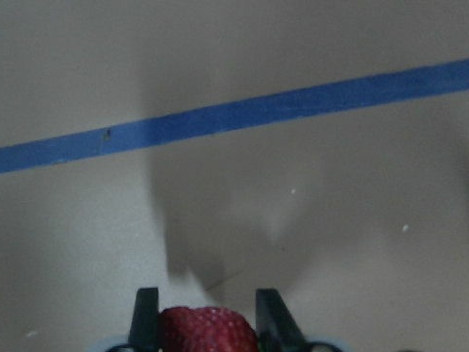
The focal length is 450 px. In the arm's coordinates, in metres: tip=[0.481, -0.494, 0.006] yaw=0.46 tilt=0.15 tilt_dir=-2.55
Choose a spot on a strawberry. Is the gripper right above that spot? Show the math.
Strawberry: pixel (209, 345)
Spot straight below the gripper: (208, 316)
Offset right in the image: about 0.002 m
Offset up in the image: about 0.004 m
Image right, in the arm's axes = (cos(yaw), sin(yaw)) = (cos(0.46), sin(0.46)) = (0.896, 0.444)
Image up, in the arm's axes = (-sin(yaw), cos(yaw)) = (-0.444, 0.896)
Move = offset right * image right + offset up * image up = 0.002 * (0.896, 0.444) + 0.004 * (-0.444, 0.896) = (0.000, 0.004) m
New position = tip + move = (0.481, -0.494) + (0.000, 0.004) = (0.481, -0.490) m
Distance to move = sqrt(0.000^2 + 0.004^2) = 0.004 m
Lined up (within 0.02 m)? 0.004 < 0.02, so yes
